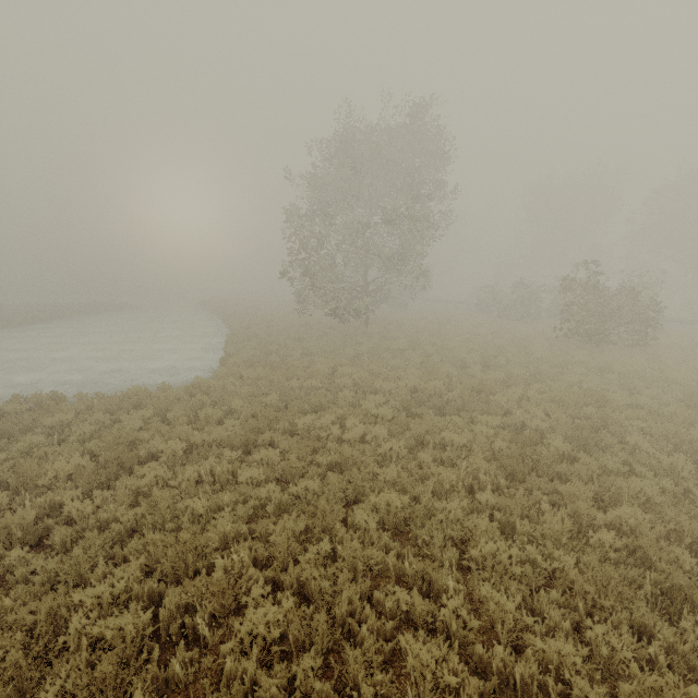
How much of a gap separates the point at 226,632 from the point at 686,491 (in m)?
8.61

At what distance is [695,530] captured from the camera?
5.26 m

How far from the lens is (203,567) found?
16.9 ft

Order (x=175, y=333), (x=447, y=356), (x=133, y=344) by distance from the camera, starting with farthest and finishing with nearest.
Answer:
(x=175, y=333) > (x=133, y=344) > (x=447, y=356)

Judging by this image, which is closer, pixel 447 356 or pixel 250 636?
pixel 250 636

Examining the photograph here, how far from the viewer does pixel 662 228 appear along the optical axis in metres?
34.4

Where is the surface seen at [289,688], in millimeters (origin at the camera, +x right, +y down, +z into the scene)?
(-640, 3656, 3756)

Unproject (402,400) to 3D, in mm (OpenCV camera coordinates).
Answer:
(1622, 1556, 10484)

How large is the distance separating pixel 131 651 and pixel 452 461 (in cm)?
653

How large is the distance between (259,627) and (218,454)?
497cm

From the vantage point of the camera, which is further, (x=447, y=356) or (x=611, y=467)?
(x=447, y=356)

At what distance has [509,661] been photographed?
12.4ft

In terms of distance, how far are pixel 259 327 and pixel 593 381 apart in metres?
22.2

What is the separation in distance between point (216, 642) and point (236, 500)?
250 centimetres

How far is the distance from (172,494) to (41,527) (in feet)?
6.50

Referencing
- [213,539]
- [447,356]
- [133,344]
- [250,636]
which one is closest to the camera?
[250,636]

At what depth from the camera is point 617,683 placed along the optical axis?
3.79 meters

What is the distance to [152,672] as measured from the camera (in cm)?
362

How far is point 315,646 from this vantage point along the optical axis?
12.8ft

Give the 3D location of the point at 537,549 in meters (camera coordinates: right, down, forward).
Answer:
(3.00, 3.20, 5.57)

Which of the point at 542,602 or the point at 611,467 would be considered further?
the point at 611,467
